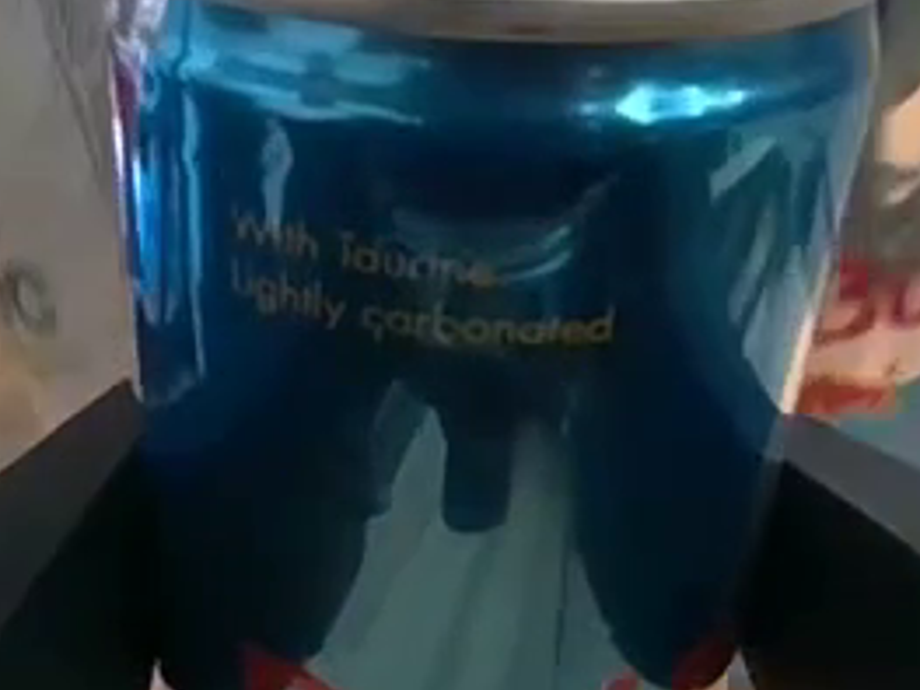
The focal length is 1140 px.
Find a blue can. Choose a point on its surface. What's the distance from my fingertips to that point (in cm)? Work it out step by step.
Where the fingertips would meet: pixel (470, 426), depth ≈ 10.9 cm
Blue can: pixel (498, 341), depth ≈ 6.7 cm
Forward = object depth - fingertip depth = 6.7 - 10.9 = -4.2 cm
Right of the fingertips ≈ -0.2 cm
Down from the fingertips ≈ -1.2 cm
Distance = √(forward² + right² + down²) = √((-4.2)² + (-0.2)² + (-1.2)²) = 4.4 cm
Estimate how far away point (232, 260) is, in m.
0.07
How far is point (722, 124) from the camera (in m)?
0.06
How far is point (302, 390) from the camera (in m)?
0.07
